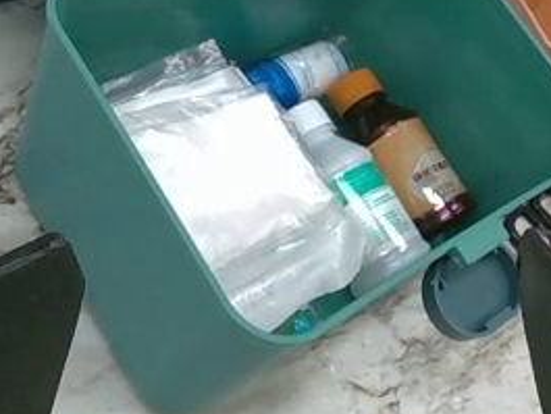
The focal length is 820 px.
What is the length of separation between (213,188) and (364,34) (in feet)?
0.588

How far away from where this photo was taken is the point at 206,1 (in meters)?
0.357

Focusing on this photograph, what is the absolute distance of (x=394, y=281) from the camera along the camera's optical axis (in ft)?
0.936

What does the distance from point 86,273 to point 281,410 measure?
0.363ft

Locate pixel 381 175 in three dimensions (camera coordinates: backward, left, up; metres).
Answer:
(-0.416, -0.055, 0.016)

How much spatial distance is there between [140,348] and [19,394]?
0.213 metres

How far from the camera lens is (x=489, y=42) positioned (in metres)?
0.395

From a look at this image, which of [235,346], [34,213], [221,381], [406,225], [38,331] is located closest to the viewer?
[38,331]

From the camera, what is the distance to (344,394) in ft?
1.312

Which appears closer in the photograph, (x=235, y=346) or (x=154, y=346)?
(x=235, y=346)

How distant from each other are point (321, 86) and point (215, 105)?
115mm

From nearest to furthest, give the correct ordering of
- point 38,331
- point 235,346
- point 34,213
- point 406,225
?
point 38,331 → point 235,346 → point 34,213 → point 406,225

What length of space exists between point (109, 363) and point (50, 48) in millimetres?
144

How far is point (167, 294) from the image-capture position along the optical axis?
296mm

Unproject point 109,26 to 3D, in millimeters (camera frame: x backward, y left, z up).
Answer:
(-327, 66, 73)

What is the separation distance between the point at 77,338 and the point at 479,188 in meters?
0.219

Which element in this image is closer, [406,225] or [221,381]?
[221,381]

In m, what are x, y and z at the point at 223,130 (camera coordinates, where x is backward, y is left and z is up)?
(-0.336, 0.021, 0.032)

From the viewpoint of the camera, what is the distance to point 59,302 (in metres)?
0.142

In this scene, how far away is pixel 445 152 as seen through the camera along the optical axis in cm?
44.4

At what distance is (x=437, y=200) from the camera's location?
42.2 centimetres

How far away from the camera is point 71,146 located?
31.2 cm
